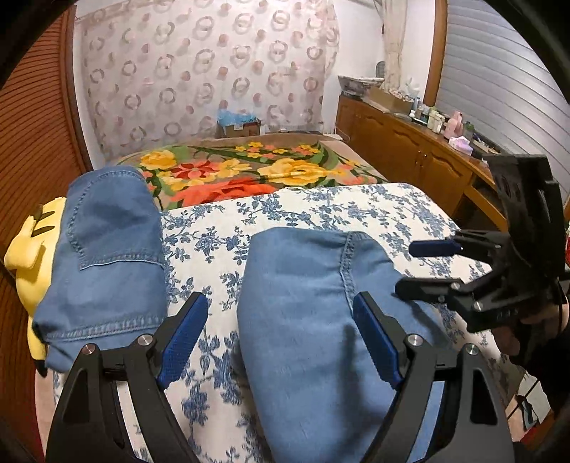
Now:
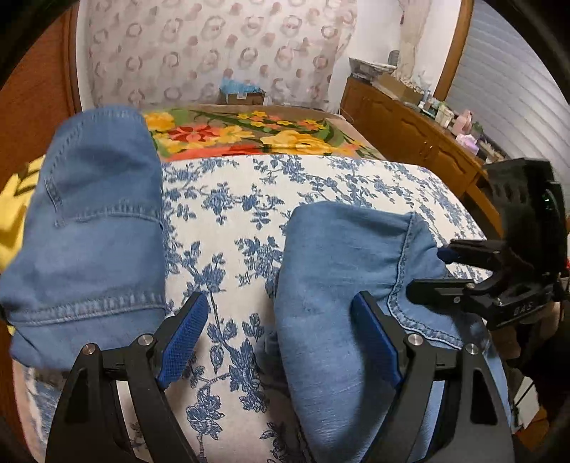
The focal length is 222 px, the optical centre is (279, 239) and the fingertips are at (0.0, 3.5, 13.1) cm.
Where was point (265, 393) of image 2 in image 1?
[240, 391]
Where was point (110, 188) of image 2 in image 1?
[120, 238]
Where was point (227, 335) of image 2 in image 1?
[212, 347]
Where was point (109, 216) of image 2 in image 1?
[121, 261]
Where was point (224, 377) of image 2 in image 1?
[209, 378]
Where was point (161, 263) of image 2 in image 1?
[163, 295]
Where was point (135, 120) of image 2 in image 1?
[134, 178]
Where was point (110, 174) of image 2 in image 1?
[118, 227]
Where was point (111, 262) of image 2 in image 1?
[125, 295]
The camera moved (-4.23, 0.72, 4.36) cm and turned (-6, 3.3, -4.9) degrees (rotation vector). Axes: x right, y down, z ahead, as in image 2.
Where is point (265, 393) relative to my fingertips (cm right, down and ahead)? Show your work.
Match in image 1: (240, 391)
Lens distortion: too large to triangulate
Estimated depth ≈ 11.8 cm
Right of the camera ≈ -1.0 cm
Down from the camera ≈ 9.9 cm
Offset = (right, down, depth) − fingertips = (-1.0, 9.9, 11.8) − (0.0, 3.5, 13.1) = (-1.0, 6.4, -1.3) cm
Would the fingertips close on that exact spot? no
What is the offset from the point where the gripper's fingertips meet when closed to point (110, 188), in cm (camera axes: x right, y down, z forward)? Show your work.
Match in image 1: (120, 238)
Lens distortion: too large to triangulate
Estimated depth ≈ 14.3 cm
Right of the camera ≈ -14.3 cm
Down from the camera ≈ -4.3 cm
Offset = (right, down, depth) − fingertips = (-14.3, -4.3, 14.3) − (0.0, 3.5, 13.1) = (-14.3, -7.8, 1.2) cm
Would the fingertips close on that exact spot? no
